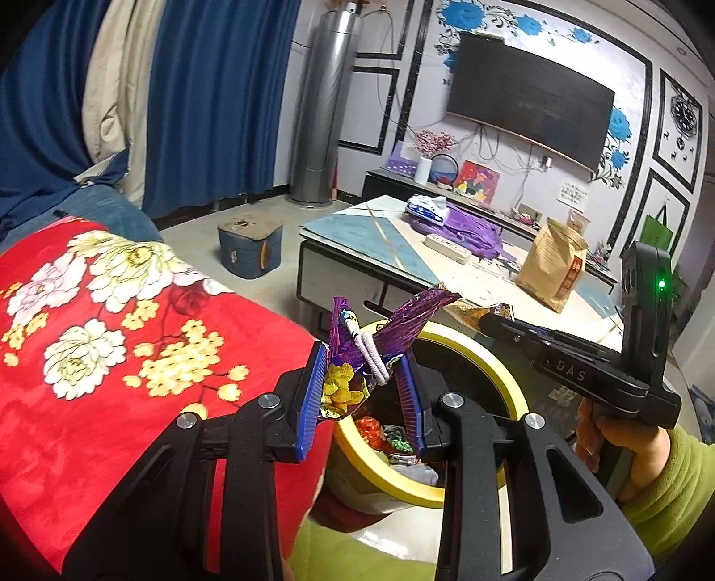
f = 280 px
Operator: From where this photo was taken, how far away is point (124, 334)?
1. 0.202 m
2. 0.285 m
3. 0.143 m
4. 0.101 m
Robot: 1. 0.202 m
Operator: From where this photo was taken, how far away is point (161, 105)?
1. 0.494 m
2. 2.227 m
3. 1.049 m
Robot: 3. 1.049 m
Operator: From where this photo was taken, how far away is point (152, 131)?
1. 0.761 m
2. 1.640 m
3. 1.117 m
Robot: 3. 1.117 m
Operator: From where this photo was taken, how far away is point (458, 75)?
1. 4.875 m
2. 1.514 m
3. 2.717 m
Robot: 2. 1.514 m
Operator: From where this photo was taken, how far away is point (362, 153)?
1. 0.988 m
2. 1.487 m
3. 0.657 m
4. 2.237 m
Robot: 4. 2.237 m
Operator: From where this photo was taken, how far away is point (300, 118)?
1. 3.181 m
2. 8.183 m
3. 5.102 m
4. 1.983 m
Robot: 4. 1.983 m
